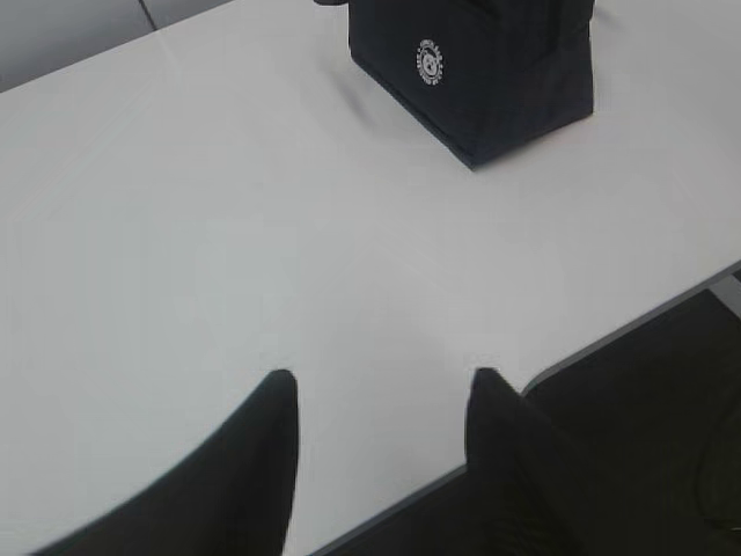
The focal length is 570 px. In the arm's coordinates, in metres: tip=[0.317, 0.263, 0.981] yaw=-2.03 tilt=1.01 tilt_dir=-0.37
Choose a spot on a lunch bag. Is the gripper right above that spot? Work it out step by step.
Lunch bag: at (486, 71)
Where the gripper would land: below the image
Offset right in the image ~ 0.058 m
Offset up in the image ~ 0.303 m
Image right, in the arm's axes = (cos(yaw), sin(yaw)) = (cos(-2.03), sin(-2.03)) = (-0.443, -0.896)
Image up, in the arm's axes = (-sin(yaw), cos(yaw)) = (0.896, -0.443)
Move = offset right * image right + offset up * image up = 0.058 * (-0.443, -0.896) + 0.303 * (0.896, -0.443) = (0.246, -0.186) m
Target = tip + move = (0.317, 0.263) + (0.246, -0.186) = (0.563, 0.077) m
Distance to move = sqrt(0.246**2 + (-0.186)**2) = 0.308 m
Lined up (within 0.02 m)? 0.308 >= 0.02, so no
